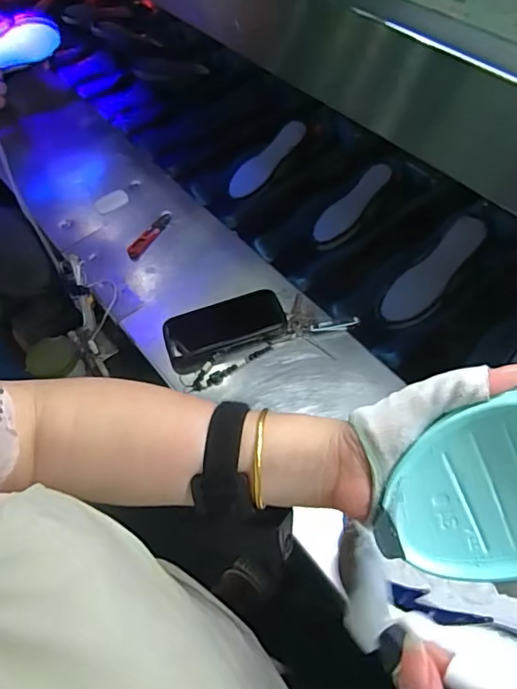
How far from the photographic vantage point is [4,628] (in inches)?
7.33

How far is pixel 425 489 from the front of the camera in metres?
0.295

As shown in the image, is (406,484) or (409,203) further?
(409,203)

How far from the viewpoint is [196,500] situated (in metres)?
0.323

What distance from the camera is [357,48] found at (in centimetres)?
41.6

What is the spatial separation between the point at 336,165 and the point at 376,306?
36.2cm

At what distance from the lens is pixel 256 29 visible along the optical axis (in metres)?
0.506

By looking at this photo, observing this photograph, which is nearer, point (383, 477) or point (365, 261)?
point (383, 477)

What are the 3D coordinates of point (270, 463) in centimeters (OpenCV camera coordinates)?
(0.7, 7.0, 31.8)

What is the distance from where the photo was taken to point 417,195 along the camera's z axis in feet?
2.982

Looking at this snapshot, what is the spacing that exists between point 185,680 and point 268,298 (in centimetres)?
56.4

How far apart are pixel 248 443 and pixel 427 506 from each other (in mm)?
107

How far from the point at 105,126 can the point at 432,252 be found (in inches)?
26.94

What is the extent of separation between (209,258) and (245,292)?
0.368ft

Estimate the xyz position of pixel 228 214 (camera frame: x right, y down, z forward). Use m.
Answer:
(-0.052, -0.231, 0.922)

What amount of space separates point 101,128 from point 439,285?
716 millimetres

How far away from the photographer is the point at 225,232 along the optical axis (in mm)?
857

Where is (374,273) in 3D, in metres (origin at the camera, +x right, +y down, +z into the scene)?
(0.183, -0.113, 0.823)

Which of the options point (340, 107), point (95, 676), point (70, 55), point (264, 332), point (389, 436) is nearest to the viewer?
point (95, 676)

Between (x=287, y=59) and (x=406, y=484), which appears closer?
(x=406, y=484)

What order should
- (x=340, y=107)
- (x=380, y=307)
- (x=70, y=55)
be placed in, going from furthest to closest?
(x=70, y=55) → (x=380, y=307) → (x=340, y=107)

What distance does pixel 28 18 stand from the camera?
35.87 inches

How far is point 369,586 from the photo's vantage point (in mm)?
263
